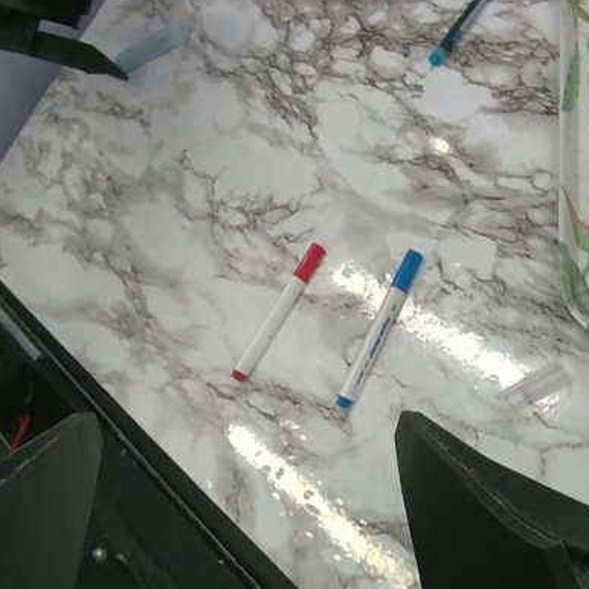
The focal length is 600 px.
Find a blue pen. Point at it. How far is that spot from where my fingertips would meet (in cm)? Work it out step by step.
Where the fingertips would meet: at (246, 427), depth ≈ 14.9 cm
Blue pen: at (411, 264), depth ≈ 42.7 cm
Forward = object depth − fingertip depth = 42.7 − 14.9 = 27.8 cm
Right of the fingertips ≈ 10.6 cm
Down from the fingertips ≈ -7.9 cm
Straight-line distance = √(forward² + right² + down²) = √(27.8² + 10.6² + (-7.9)²) = 30.8 cm
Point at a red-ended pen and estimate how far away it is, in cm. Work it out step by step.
Position in the image: (308, 264)
Opposite edges: (238, 378), (320, 246)
Apparent span = √((320 − 238)² + (378 − 246)²) = 155 px
Real span ≈ 12.1 cm
Distance = focal length × real span / apparent span = 600 × 12.1 / 155 = 46.8 cm
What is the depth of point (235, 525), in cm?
45.0
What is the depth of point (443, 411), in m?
0.400
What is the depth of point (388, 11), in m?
0.500
